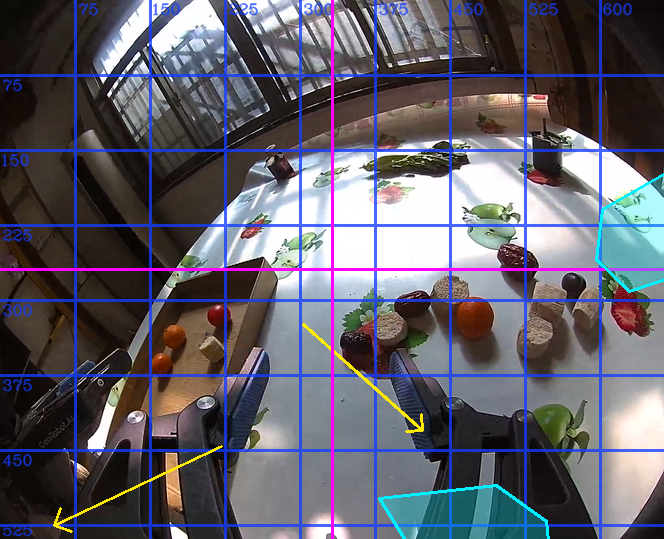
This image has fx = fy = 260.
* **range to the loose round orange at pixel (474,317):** 164 mm
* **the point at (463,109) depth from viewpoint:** 441 mm
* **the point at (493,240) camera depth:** 231 mm
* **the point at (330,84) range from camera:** 1052 mm
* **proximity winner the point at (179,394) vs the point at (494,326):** the point at (494,326)
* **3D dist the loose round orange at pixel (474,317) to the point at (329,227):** 255 mm
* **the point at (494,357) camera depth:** 159 mm
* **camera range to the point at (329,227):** 368 mm
